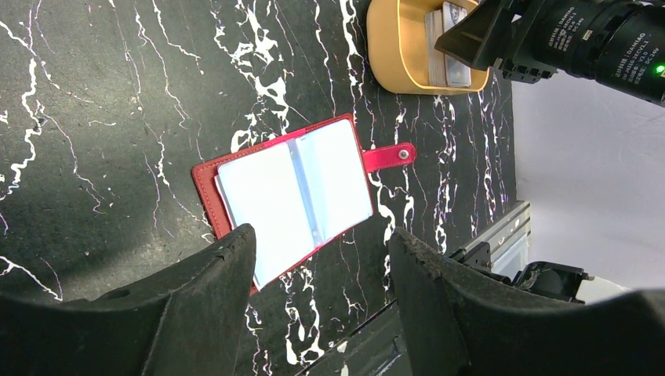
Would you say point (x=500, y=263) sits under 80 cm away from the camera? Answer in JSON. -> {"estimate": true}
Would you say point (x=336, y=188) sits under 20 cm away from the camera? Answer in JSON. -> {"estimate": false}
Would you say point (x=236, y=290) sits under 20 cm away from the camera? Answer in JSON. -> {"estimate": true}
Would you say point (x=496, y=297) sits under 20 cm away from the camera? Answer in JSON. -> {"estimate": true}
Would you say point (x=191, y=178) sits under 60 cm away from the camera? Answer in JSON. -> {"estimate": true}
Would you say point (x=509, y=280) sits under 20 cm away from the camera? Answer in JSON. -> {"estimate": false}
